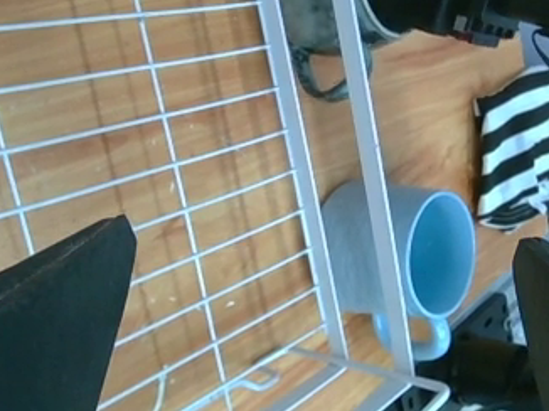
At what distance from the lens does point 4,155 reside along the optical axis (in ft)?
1.094

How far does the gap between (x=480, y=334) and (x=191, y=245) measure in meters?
0.367

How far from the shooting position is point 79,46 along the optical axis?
0.361 meters

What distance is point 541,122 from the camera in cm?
70.0

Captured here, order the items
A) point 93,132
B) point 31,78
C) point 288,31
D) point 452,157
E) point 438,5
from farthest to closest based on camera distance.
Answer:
point 452,157 → point 288,31 → point 438,5 → point 93,132 → point 31,78

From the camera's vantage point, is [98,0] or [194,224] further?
[194,224]

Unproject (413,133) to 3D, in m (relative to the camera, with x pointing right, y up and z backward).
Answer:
(0.125, 0.065, -0.583)

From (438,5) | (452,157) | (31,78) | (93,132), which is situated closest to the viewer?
(31,78)

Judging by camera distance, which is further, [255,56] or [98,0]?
[255,56]

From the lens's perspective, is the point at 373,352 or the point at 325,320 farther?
the point at 373,352

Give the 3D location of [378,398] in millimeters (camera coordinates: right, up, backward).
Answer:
(63, -115, -399)

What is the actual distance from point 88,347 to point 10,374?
0.097 feet

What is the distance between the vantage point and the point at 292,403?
0.428 m

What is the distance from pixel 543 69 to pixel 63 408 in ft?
2.400

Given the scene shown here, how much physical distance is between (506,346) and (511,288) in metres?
0.137

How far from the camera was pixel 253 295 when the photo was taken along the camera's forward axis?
1.498 feet

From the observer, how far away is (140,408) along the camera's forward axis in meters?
0.399

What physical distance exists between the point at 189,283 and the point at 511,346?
12.96 inches

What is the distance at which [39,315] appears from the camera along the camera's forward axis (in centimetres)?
10.6

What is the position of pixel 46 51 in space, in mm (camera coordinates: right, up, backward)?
(-119, 81, -348)

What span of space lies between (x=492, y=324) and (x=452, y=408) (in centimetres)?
10.7

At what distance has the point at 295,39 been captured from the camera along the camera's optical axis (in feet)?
1.415

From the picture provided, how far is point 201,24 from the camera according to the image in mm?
416
